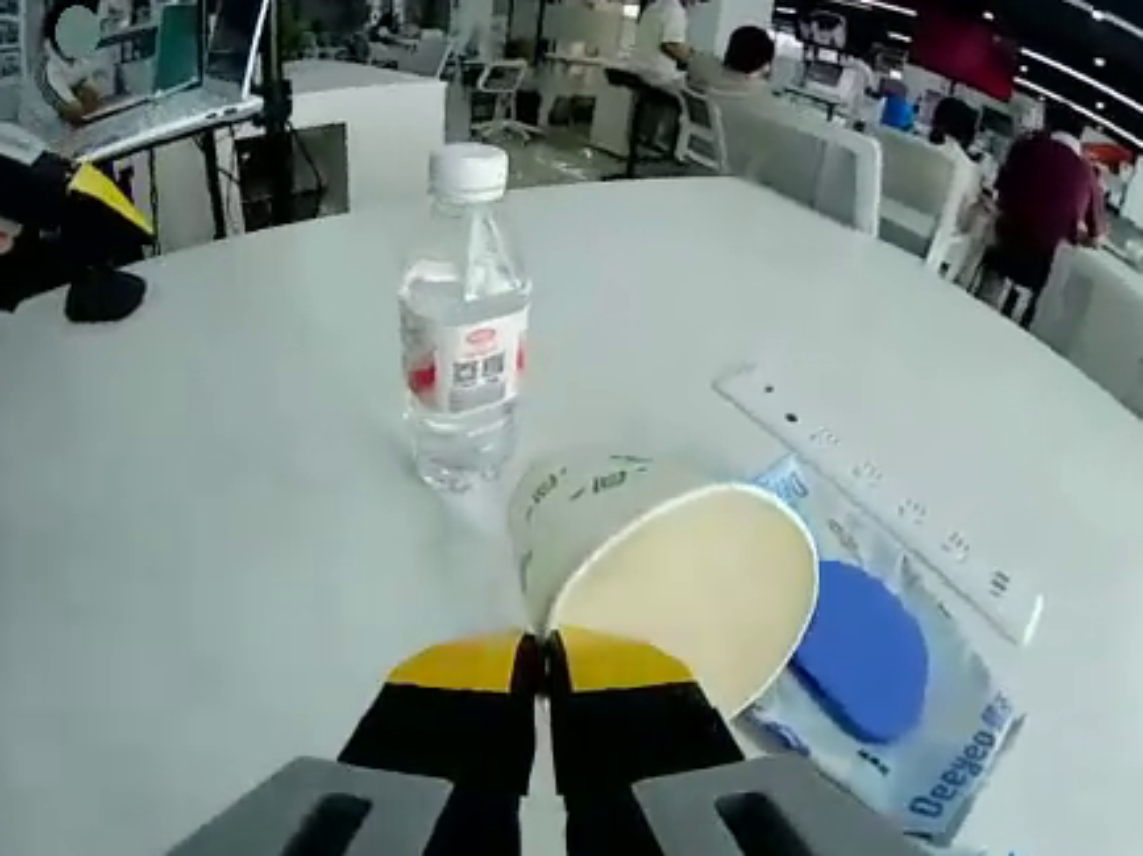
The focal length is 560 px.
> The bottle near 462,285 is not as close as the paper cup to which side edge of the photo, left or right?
right
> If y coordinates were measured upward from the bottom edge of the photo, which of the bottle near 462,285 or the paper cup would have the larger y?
the bottle
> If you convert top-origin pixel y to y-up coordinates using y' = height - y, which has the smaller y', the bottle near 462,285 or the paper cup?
the paper cup
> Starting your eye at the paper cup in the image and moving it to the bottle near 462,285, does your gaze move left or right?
left
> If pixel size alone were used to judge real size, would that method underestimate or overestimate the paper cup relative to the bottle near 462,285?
overestimate
